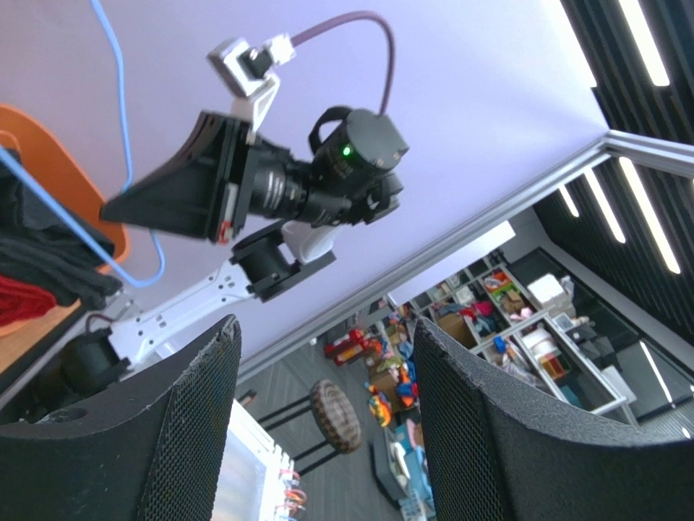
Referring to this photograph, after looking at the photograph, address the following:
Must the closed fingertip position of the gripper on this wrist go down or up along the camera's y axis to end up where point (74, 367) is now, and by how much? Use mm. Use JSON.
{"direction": "down", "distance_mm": 116}

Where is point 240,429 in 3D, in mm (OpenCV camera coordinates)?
(-234, 369, 1012)

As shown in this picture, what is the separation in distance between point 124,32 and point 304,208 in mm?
562

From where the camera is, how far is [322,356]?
414.4 centimetres

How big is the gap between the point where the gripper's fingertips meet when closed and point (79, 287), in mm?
455

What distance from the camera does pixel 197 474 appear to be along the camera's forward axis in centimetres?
9.8

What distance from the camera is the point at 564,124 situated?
826 millimetres

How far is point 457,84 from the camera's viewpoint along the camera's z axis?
793 mm

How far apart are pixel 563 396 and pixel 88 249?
15.223 feet

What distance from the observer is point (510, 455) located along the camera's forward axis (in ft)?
0.231

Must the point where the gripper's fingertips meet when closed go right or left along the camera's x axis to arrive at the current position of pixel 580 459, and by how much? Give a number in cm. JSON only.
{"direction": "right", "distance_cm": 3.2}

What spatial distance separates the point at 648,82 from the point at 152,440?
330.1 cm

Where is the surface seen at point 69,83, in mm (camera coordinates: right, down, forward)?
(-464, -295, 761)

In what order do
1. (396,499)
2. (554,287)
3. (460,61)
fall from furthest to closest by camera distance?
(554,287)
(396,499)
(460,61)

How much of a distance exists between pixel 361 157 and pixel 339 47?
486 mm

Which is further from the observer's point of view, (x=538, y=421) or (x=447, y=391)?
(x=447, y=391)

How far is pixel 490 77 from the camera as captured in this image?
0.792 metres

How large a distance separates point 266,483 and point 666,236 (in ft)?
12.195

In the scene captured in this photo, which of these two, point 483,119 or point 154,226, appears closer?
point 154,226

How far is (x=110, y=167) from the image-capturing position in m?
0.814

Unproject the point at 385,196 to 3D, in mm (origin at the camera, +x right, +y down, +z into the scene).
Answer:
(37, -62, 461)

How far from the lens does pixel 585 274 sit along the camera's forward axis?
17.367 ft

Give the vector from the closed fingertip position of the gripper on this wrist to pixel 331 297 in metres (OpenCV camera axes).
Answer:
(-0.025, 0.053, 0.778)

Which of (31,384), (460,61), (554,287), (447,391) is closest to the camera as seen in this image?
(447,391)

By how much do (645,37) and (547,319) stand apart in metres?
3.152

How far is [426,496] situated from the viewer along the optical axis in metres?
3.732

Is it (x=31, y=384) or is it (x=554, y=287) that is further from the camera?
(x=554, y=287)
